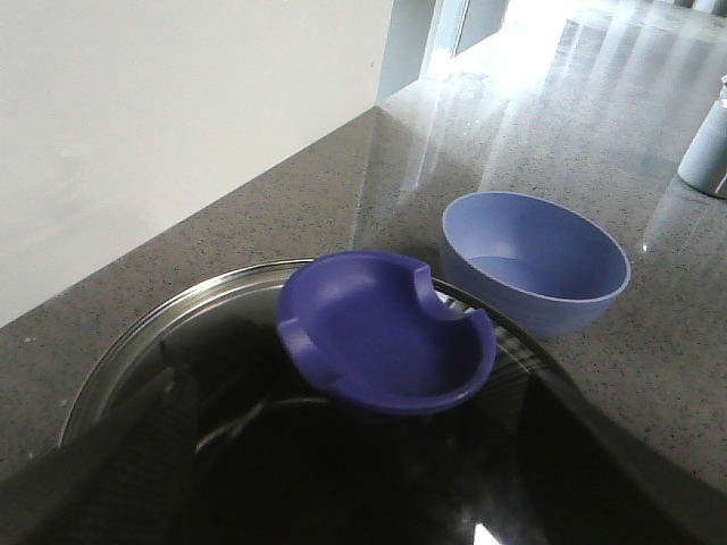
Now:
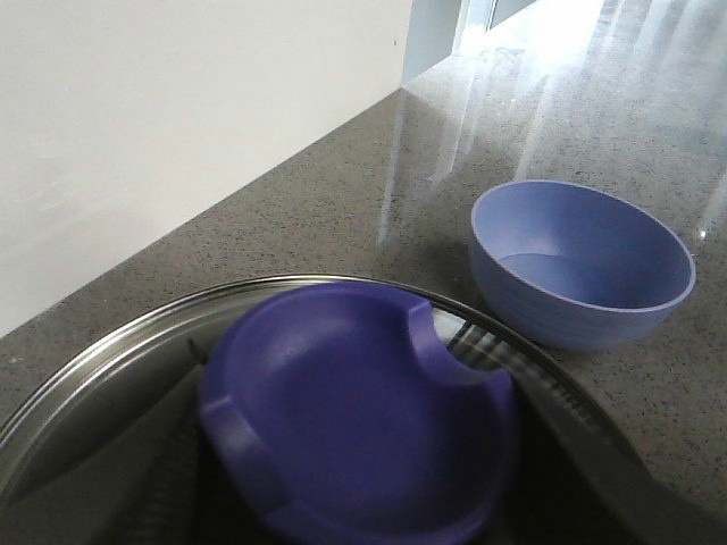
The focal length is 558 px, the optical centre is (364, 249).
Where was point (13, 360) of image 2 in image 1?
[26, 340]
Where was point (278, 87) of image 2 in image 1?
[267, 101]
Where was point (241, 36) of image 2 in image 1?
[237, 55]
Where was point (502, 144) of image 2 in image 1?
[468, 161]
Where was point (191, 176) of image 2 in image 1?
[187, 179]
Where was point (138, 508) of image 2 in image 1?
on the gripper
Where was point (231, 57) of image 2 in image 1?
[228, 72]
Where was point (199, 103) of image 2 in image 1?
[198, 113]
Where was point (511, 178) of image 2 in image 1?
[476, 190]
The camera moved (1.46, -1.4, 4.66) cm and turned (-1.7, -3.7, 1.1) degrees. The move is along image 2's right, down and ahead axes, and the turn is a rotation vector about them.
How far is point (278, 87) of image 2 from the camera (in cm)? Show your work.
Match in image 1: (267, 101)
Lens distortion: small
Without the rotation = (267, 101) rotated by (1.7, 3.7, -1.1) degrees = (300, 86)
Disparity in x = 300 - 278 = 22 px
Pixels from centre = 300 - 364 = -64 px
Depth = (focal length * move right - pixels from centre * move ahead) / disparity = (558 * 1.46 - (-64) * 4.66) / 22 = (814.68 - (-298.24)) / 22 = 1112.92 / 22 = 50.6 cm
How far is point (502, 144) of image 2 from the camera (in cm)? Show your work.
Match in image 1: (468, 161)
Lens distortion: small
Without the rotation = (468, 161) rotated by (1.7, 3.7, -1.1) degrees = (505, 140)
Disparity in y = 140 - 144 = -4 px, too small to triangulate
Depth ~ 63.7 cm
